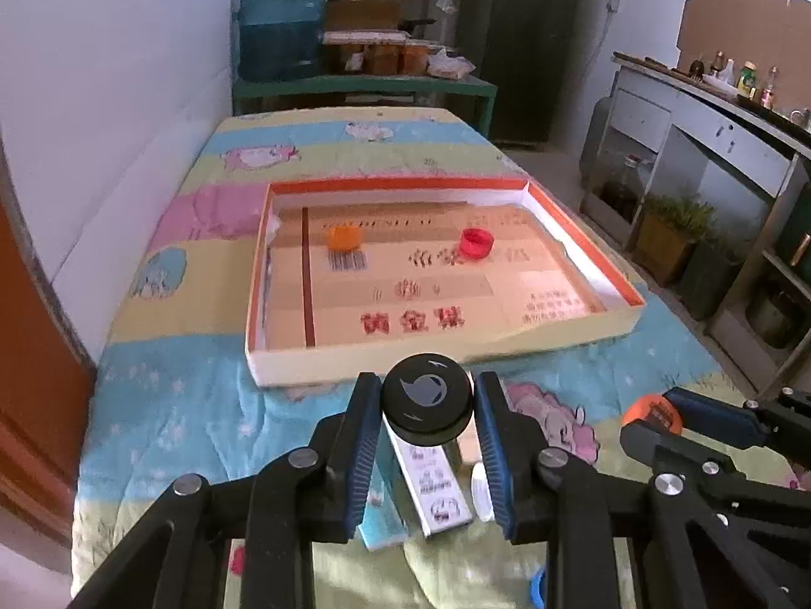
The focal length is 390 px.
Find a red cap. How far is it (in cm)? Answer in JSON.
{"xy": [476, 243], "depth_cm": 36.7}
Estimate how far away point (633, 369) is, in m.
0.272
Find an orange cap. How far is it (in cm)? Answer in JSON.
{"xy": [343, 238], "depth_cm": 32.8}
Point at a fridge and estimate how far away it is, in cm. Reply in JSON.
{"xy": [526, 24], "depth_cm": 180.5}
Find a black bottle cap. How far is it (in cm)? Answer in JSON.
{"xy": [428, 401], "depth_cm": 11.6}
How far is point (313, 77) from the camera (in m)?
0.982
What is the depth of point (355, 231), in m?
0.338
